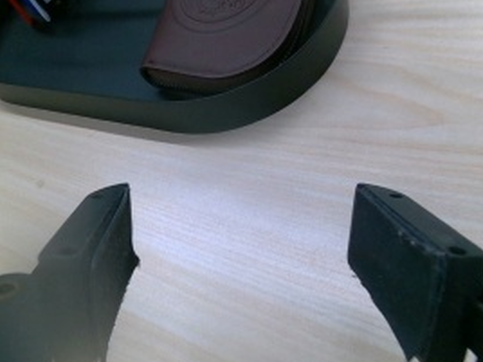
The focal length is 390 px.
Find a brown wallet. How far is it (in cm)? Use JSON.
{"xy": [235, 17], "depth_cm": 20.5}
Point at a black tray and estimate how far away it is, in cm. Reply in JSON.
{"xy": [62, 67], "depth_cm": 29.0}
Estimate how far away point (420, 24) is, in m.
0.202
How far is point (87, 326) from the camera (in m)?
0.074
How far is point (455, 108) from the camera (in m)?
0.177
